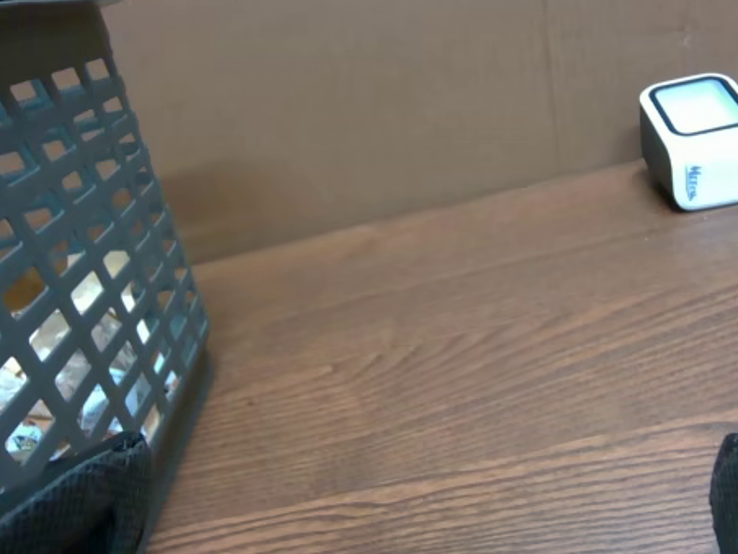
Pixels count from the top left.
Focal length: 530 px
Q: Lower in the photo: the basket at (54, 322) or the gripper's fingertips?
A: The gripper's fingertips
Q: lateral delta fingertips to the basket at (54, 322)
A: Left: 18.0 cm
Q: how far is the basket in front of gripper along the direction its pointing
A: 14.8 cm
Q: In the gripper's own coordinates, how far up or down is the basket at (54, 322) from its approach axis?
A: Down: 6.1 cm
